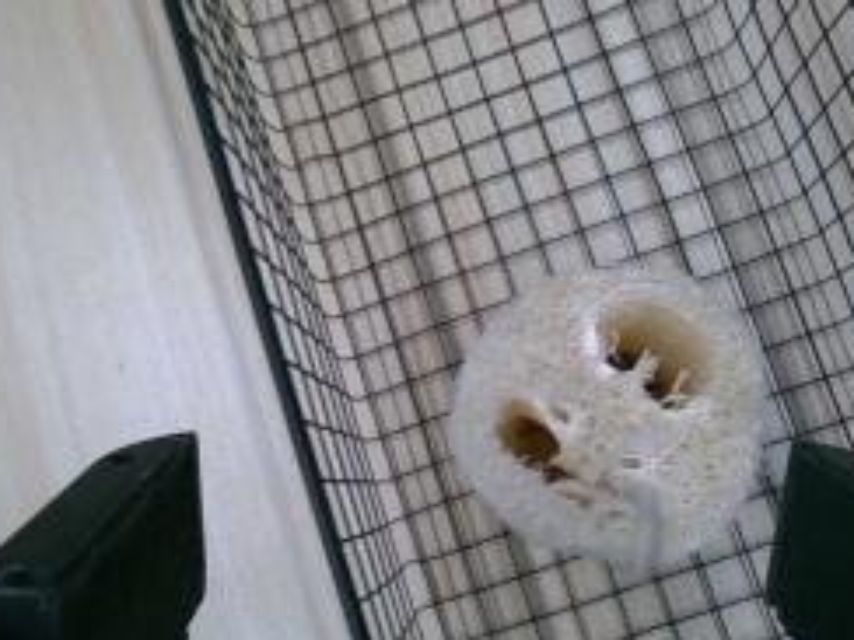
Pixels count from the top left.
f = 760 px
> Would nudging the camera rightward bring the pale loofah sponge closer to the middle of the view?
yes
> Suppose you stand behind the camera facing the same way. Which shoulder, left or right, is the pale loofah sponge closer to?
right
